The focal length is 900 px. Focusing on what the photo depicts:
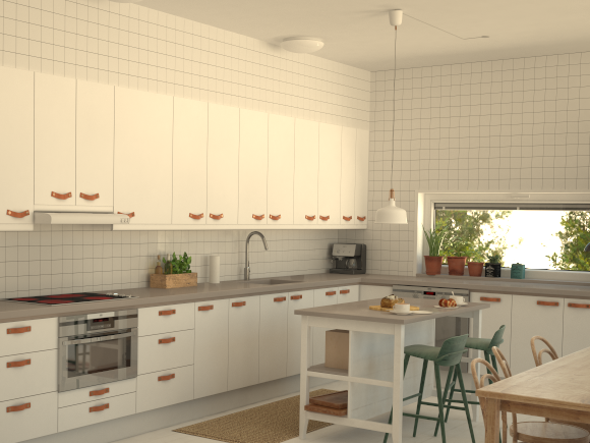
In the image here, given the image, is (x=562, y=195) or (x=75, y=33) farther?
(x=562, y=195)

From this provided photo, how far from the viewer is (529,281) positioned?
8.07m

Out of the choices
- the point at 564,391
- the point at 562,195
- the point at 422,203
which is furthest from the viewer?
the point at 422,203

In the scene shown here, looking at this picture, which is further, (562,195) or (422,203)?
(422,203)

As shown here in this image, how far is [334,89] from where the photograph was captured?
836cm

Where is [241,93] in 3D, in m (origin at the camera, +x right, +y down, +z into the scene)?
(-0.42, -1.01, 7.15)

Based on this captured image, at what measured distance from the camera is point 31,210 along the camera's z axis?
5354 mm

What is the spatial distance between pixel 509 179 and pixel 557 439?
13.2 ft

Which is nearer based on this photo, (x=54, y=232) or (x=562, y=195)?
(x=54, y=232)

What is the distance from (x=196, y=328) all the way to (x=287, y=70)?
99.0 inches

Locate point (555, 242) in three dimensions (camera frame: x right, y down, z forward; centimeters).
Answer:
(229, 19, 813)

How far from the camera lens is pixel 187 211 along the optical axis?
260 inches

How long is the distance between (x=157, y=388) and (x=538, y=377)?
275 centimetres

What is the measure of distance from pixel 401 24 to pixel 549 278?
2.78 meters

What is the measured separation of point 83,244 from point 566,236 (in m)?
4.28

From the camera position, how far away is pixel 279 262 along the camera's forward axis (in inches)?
324

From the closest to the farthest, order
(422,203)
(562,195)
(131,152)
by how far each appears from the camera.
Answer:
(131,152), (562,195), (422,203)

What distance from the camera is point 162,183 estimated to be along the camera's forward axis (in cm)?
636

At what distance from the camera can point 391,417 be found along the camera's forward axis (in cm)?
573

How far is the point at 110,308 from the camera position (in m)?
5.63

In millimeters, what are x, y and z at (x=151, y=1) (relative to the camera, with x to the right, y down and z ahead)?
(-964, -1467, 6039)

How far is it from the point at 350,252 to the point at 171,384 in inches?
122

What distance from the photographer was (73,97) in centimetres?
564
